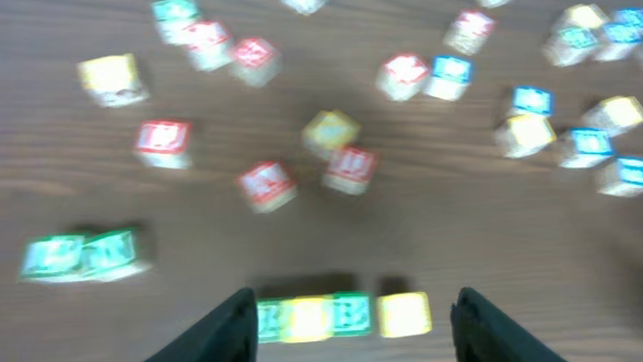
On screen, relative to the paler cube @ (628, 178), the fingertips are lower.
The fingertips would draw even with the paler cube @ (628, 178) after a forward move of 23.8 centimetres.
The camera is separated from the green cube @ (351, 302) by 26.9 centimetres.
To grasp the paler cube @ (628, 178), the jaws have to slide right.
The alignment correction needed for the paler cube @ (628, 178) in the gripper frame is 26.7 centimetres to the right and 7.4 centimetres down.
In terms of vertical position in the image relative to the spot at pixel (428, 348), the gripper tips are further up.
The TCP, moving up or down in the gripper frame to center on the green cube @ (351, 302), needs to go 12.8 centimetres down.
